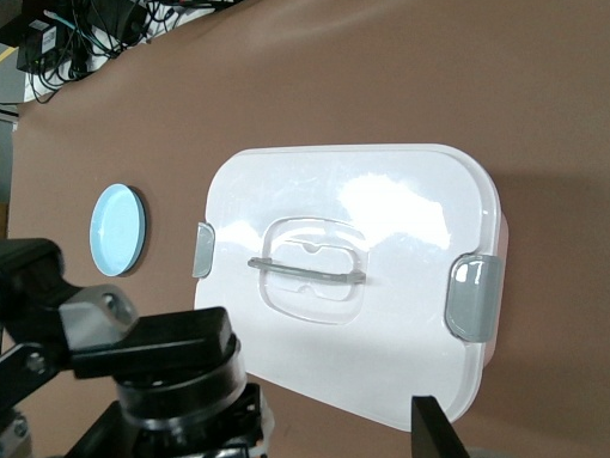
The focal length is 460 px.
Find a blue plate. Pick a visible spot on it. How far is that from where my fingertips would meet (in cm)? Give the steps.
Where the fingertips would meet: pixel (274, 406), depth ≈ 16.4 cm
Blue plate: pixel (117, 224), depth ≈ 90.6 cm
Ahead = object depth - fingertip depth = 90.6 - 16.4 = 74.2 cm
Right of the fingertips ≈ -35.7 cm
Down from the fingertips ≈ -8.6 cm
Straight-line distance = √(ahead² + right² + down²) = √(74.2² + (-35.7)² + (-8.6)²) = 82.8 cm
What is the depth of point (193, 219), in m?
0.79
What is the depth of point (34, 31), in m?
1.11
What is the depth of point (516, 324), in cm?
46.8
